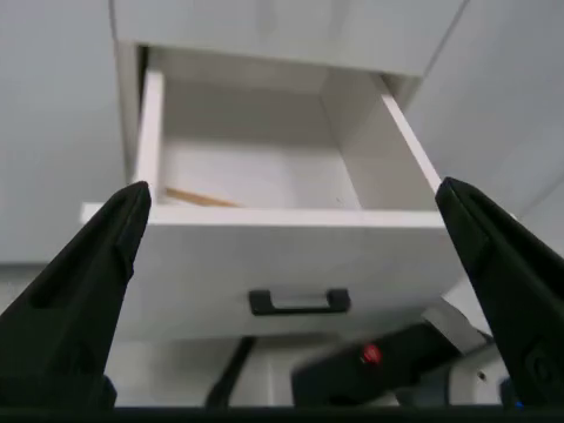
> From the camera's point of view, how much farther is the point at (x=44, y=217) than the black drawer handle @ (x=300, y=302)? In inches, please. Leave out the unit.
6.5
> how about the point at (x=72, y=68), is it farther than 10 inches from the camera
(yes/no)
Yes
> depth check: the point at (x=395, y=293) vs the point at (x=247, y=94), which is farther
point at (x=247, y=94)
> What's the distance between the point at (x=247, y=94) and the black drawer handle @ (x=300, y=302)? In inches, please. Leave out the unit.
16.0
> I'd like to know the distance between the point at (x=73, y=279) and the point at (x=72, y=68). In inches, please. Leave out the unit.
16.0
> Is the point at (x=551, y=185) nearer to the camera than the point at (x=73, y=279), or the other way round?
point at (x=73, y=279)
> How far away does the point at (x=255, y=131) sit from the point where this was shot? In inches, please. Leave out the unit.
24.6
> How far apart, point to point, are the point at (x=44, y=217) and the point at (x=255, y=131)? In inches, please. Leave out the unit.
13.8
